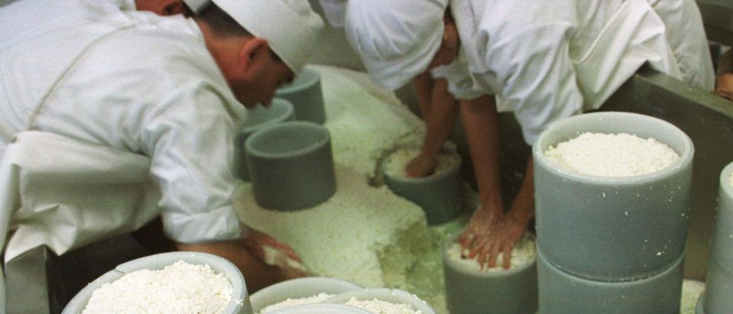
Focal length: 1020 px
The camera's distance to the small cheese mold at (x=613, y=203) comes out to 4.3 feet.
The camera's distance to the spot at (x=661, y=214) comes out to 4.4 feet.
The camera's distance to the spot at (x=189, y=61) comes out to 5.5 feet.
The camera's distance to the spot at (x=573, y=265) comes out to 4.5 feet.
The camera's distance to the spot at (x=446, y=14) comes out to 6.1 feet.
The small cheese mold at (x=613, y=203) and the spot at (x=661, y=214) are 0.2 feet apart.
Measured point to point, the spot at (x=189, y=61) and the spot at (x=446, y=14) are 1.6 feet apart.
